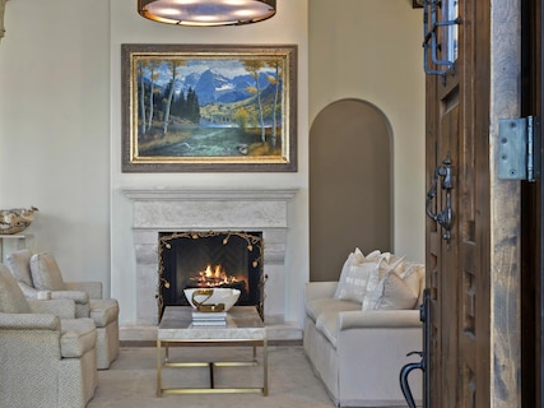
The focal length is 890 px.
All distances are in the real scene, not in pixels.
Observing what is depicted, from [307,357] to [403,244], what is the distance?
2593 mm

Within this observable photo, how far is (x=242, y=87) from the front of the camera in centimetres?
889

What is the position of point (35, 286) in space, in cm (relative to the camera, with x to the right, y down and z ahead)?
(-191, 66, 710)

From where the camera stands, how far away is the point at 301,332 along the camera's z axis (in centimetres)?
866

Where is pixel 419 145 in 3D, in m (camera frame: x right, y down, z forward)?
(1.60, -0.63, 9.74)

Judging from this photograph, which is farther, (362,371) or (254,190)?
(254,190)

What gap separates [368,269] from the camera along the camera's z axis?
7239 mm

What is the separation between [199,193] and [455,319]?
21.9 ft

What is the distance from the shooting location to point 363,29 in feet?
31.5

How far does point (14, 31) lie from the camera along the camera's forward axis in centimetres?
918

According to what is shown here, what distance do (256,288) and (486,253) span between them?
7.43 meters

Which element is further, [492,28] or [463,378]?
[463,378]

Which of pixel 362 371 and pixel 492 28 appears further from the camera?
pixel 362 371

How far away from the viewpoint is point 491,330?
1.66 meters

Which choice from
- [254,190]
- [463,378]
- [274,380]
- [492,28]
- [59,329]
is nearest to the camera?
[492,28]

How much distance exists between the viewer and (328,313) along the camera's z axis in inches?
258

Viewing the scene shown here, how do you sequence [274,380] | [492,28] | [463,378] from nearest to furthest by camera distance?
[492,28], [463,378], [274,380]

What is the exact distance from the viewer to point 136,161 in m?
8.78

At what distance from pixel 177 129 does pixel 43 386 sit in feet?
12.7

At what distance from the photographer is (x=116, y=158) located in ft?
28.8

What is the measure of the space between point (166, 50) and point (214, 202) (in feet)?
5.20

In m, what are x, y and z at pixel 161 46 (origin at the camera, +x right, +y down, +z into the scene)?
(-1.10, -1.57, 8.81)

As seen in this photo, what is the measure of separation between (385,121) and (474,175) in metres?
8.14
